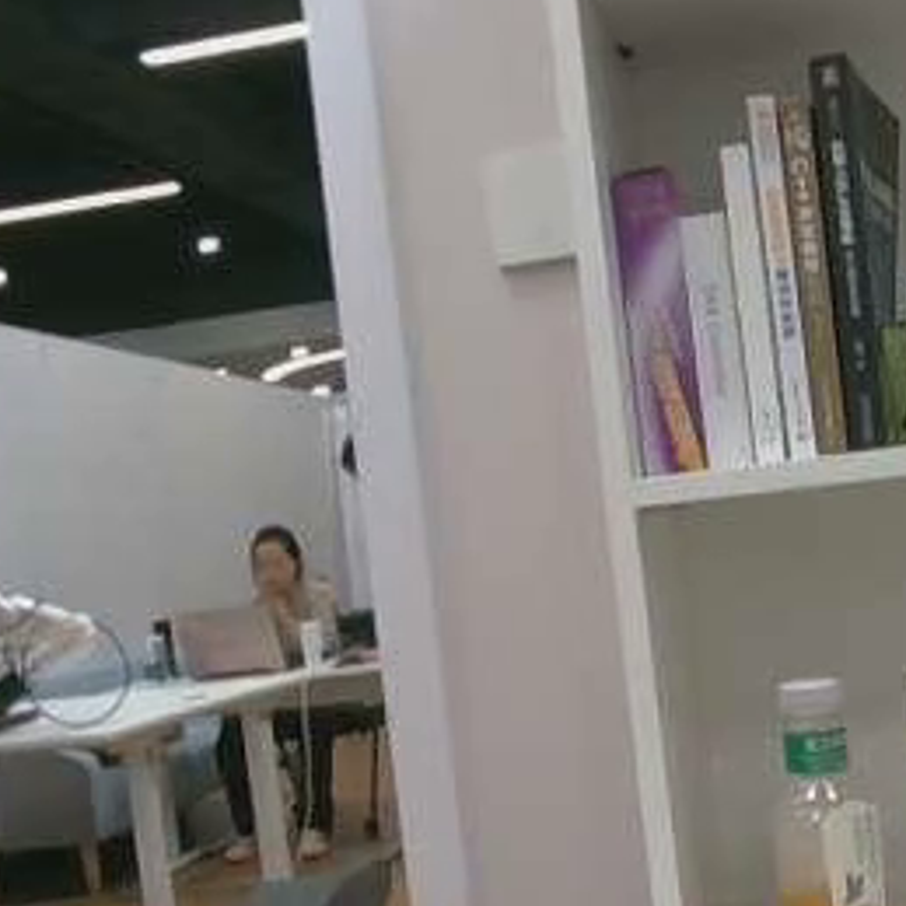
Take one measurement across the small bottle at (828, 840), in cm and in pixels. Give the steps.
Actual span ~ 6.4 cm
Edges: (777, 845), (878, 836)
Apparent span = sqrt((878 - 777)**2 + (845 - 836)**2) = 101 px
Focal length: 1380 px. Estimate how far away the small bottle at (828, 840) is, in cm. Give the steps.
Depth = focal length * actual span / apparent span = 1380 * 6.4 / 101 = 87.4 cm
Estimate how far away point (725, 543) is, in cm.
110.1
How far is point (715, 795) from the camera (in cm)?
111.1
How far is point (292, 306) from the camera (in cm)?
680.3
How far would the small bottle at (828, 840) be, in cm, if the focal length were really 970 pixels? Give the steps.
Depth = focal length * actual span / apparent span = 970 * 6.4 / 101 = 61.5 cm
